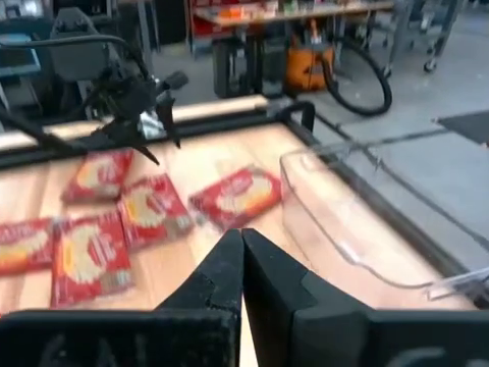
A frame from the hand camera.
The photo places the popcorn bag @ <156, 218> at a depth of 51.8 centimeters.
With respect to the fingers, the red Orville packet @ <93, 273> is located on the left.
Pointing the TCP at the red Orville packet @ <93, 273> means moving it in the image down.
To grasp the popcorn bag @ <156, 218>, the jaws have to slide left.
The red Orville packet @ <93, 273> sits 43.5 centimeters from the camera.
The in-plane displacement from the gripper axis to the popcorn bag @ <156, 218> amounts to 9.0 centimeters to the left and 17.5 centimeters down.
